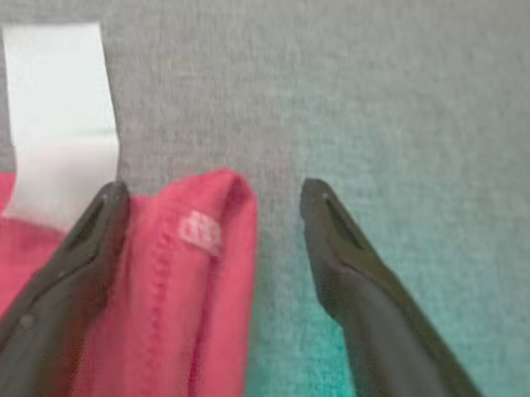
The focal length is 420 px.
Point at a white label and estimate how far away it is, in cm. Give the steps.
Pixel: (59, 107)
Edge pixels: (10, 128), (116, 126)
Size in pixels = √((116 - 10)² + (128 - 126)²) = 106 px
Physical size ≈ 2.7 cm
Distance from the camera = focal length × physical size / size in pixels = 420 × 2.7 / 106 = 10.7 cm
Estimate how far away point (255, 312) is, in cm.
9.7
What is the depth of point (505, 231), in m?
0.11
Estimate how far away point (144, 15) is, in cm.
12.9
